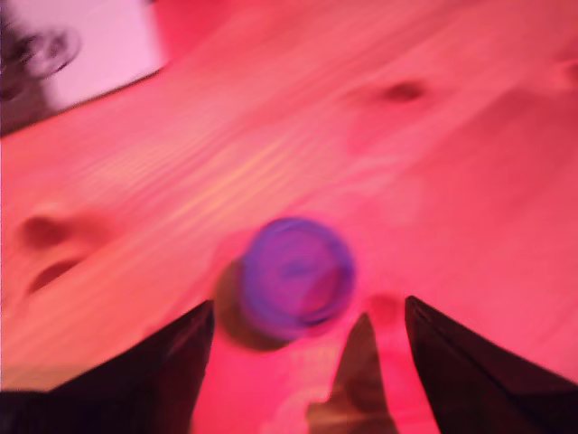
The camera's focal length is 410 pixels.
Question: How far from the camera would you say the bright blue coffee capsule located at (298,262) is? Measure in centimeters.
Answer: 11.5 centimeters

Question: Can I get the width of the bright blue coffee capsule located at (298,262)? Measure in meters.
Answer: 0.031 meters

